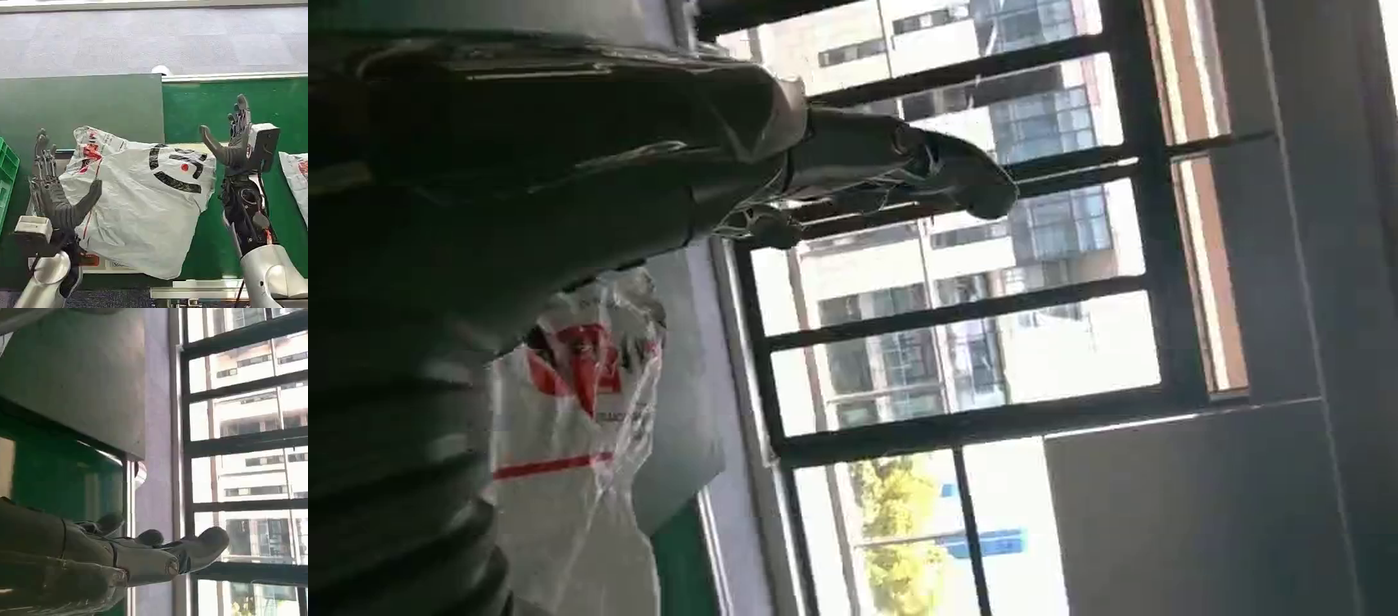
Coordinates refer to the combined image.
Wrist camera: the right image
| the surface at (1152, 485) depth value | 1.69m |
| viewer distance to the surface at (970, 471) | 1.83m |
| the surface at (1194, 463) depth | 1.67m |
